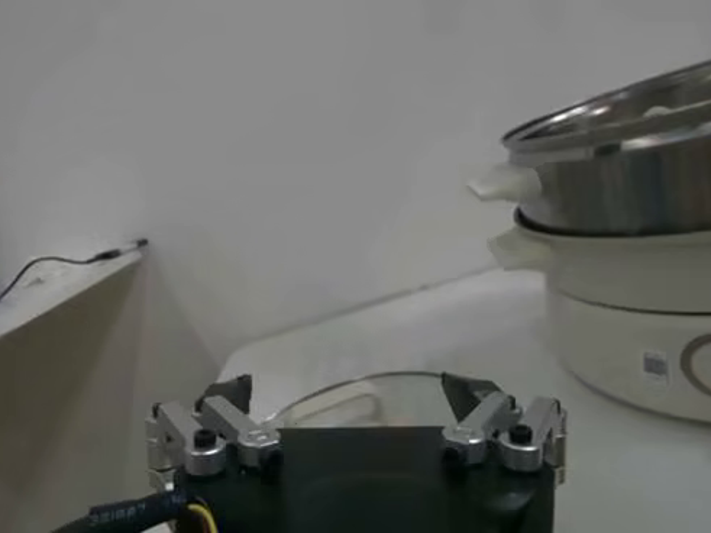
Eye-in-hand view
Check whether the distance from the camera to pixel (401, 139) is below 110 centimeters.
Yes
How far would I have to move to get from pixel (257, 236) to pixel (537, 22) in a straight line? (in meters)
0.510 meters
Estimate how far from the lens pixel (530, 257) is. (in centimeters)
38.9 centimeters
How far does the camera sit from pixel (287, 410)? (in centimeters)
52.8 centimeters
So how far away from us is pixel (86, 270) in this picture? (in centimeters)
63.8 centimeters
